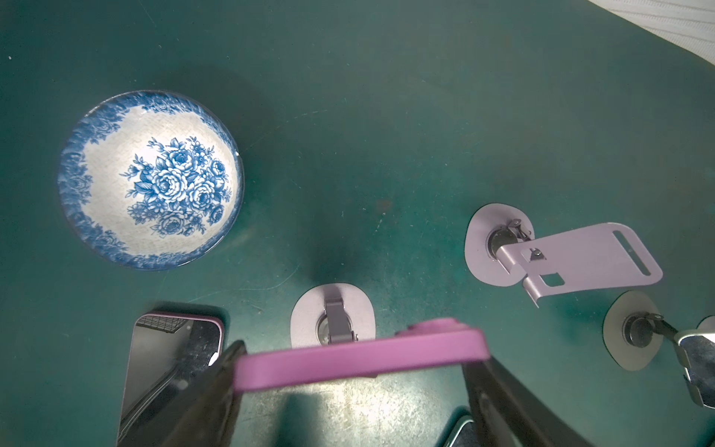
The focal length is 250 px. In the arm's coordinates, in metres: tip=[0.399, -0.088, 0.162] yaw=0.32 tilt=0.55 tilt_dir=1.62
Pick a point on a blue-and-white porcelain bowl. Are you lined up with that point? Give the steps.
Blue-and-white porcelain bowl: at (150, 179)
Where the gripper would land: (329, 280)
Error right in the image ≈ -0.153 m
Error up in the image ≈ 0.086 m
Image right, in the arm's axes = (cos(yaw), sin(yaw)) = (cos(0.32), sin(0.32)) = (0.949, 0.315)
Image up, in the arm's axes = (-sin(yaw), cos(yaw)) = (-0.315, 0.949)
Move = error right · image right + error up · image up = -0.153 · (0.949, 0.315) + 0.086 · (-0.315, 0.949) = (-0.172, 0.033) m
Target = tip + move = (0.399, -0.088) + (-0.172, 0.033) = (0.227, -0.055) m
Distance to move = √((-0.172)² + 0.033²) = 0.175 m
Lined up (within 0.02 m)? 0.175 ≥ 0.02, so no
